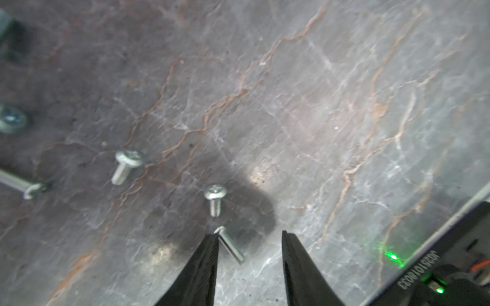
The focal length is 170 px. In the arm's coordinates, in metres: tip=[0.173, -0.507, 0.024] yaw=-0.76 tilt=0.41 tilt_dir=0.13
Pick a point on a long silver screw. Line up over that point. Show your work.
Long silver screw: at (230, 245)
Where the gripper would land: (243, 234)
Error right in the picture ≈ -0.009 m
Error up in the picture ≈ -0.005 m
Picture right, in the arm's axes = (cos(yaw), sin(yaw)) = (cos(-0.76), sin(-0.76)) = (0.725, -0.689)
Picture up, in the arm's axes = (-sin(yaw), cos(yaw)) = (0.689, 0.725)
Move = error right × picture right + error up × picture up = -0.009 × (0.725, -0.689) + (-0.005) × (0.689, 0.725) = (-0.010, 0.003) m
New position = tip + move = (0.173, -0.507) + (-0.010, 0.003) = (0.163, -0.504) m
Length of the move = √((-0.010)² + 0.003²) = 0.010 m
Lined up before moving (within 0.02 m)? 0.010 < 0.02, so yes
